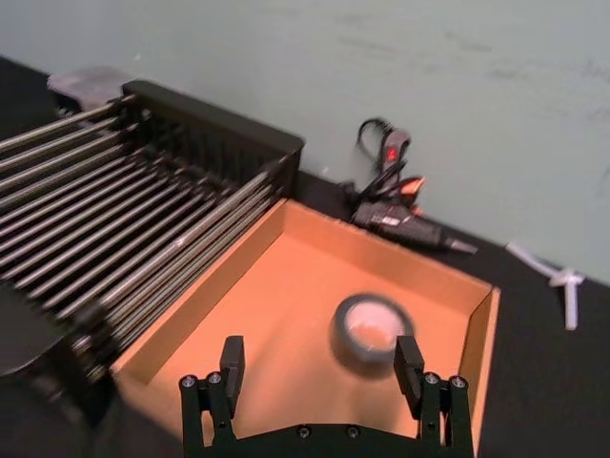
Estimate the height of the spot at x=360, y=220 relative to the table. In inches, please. Approximately 0.8 inches
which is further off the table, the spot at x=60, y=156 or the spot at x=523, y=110 The spot at x=523, y=110
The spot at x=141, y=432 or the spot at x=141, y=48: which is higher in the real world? The spot at x=141, y=48
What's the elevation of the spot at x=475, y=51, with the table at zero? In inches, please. Approximately 6.9 inches
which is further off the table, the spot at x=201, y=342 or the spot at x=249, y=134 The spot at x=249, y=134
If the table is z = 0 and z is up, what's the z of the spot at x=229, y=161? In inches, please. Approximately 2.0 inches
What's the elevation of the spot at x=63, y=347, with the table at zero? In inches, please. Approximately 3.2 inches
